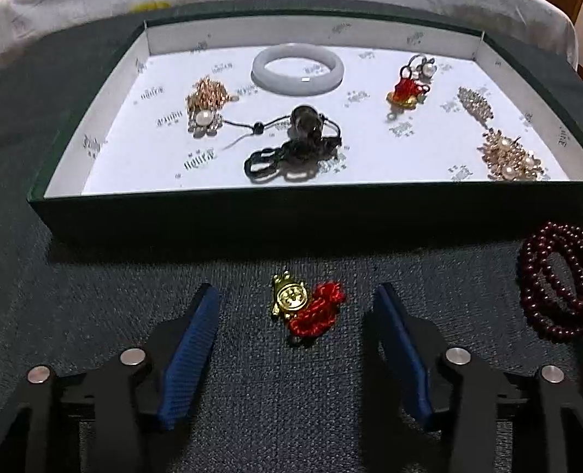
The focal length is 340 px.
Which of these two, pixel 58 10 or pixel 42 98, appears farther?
pixel 58 10

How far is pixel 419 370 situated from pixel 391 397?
5.0 cm

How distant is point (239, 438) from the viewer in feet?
0.337

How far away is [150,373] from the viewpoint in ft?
0.247

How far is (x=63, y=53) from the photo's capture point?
28.8 cm

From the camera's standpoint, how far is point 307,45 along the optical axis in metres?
0.246

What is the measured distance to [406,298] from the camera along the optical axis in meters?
0.135

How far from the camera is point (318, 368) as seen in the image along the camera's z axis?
0.390ft

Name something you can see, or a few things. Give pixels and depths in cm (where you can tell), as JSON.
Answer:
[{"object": "pale bangle", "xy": [297, 68]}, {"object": "red tassel", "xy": [305, 306], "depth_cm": 12.8}, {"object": "red knot charm", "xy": [406, 93], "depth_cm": 20.6}, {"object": "pearl ring", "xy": [423, 65]}, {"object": "tray", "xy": [543, 205], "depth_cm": 14.2}]

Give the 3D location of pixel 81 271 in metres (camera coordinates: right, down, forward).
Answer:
(-0.098, 0.018, 0.136)

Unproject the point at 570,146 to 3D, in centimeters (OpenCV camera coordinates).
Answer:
(20.4, -6.0, 17.7)

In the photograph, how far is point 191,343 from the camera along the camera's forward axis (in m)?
0.092

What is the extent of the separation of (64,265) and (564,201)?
0.263m

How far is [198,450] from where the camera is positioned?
0.325 ft

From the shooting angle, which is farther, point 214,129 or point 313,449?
point 214,129

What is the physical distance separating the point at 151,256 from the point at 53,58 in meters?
0.334

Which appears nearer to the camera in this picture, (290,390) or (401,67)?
(290,390)

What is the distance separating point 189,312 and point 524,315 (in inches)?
5.70
